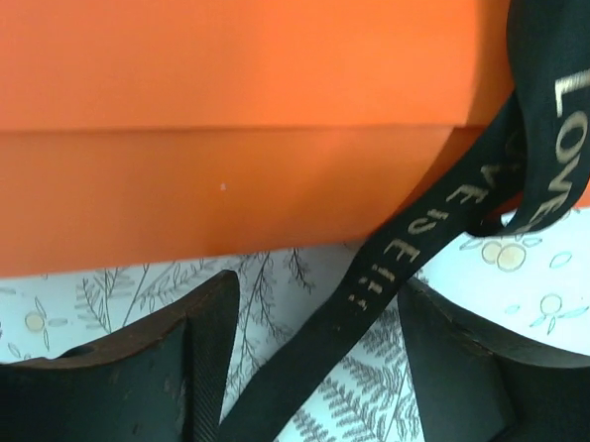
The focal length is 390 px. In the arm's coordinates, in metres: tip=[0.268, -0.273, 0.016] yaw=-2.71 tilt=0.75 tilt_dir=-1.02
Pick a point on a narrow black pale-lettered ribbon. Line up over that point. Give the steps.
Narrow black pale-lettered ribbon: pixel (560, 35)
Going straight down, the gripper lands at: (319, 276)
Offset right in the picture ≈ 0.059 m
Offset up in the picture ≈ 0.069 m
Picture right, in the arm's axes = (cos(yaw), sin(yaw)) = (cos(-2.71), sin(-2.71)) = (-0.908, -0.418)
Picture up, in the arm's axes = (-sin(yaw), cos(yaw)) = (0.418, -0.908)
Move = offset right * picture right + offset up * picture up = 0.059 * (-0.908, -0.418) + 0.069 * (0.418, -0.908) = (-0.025, -0.087) m
New position = tip + move = (0.268, -0.273) + (-0.025, -0.087) = (0.243, -0.360) m
Distance to move = sqrt((-0.025)^2 + (-0.087)^2) = 0.091 m
Lined up before moving (within 0.02 m)? 0.091 >= 0.02, so no
